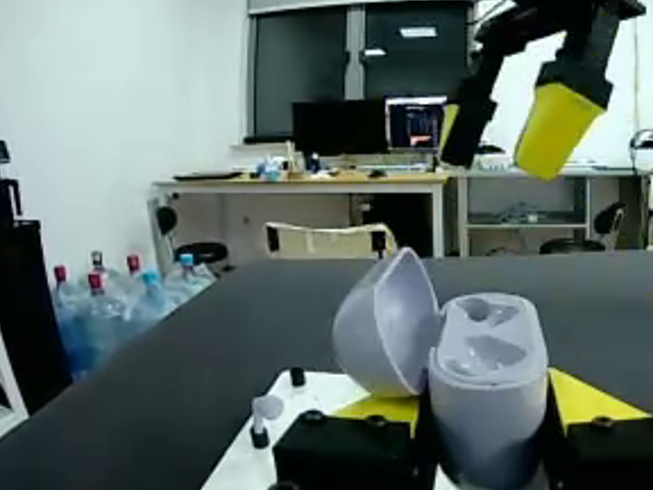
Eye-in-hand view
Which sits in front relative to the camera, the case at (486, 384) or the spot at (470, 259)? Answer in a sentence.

Comparing how far the case at (486, 384) and the spot at (470, 259) are from the camera, the nearer is the case at (486, 384).

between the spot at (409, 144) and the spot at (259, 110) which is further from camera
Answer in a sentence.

Of the spot at (409, 144) and the spot at (259, 110), the one farther from the camera is the spot at (259, 110).

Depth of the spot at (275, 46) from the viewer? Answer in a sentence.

The camera sees the spot at (275, 46) at a depth of 3.02 m.

